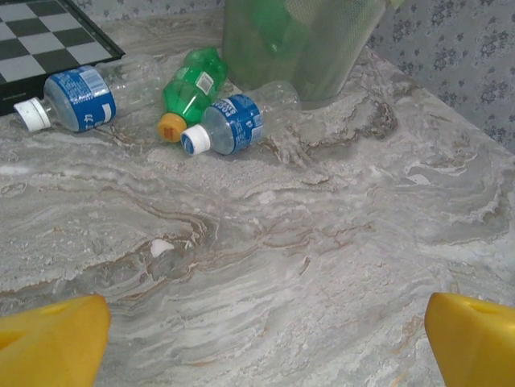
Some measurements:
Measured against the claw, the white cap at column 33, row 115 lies left.
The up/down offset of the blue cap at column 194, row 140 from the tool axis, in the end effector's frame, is 0.024 meters down.
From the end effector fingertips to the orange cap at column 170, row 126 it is 0.300 meters.
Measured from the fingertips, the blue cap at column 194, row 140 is 0.279 meters away.
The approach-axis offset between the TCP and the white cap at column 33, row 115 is 0.252 meters.
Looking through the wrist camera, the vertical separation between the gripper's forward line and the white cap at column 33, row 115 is 0.006 meters up.
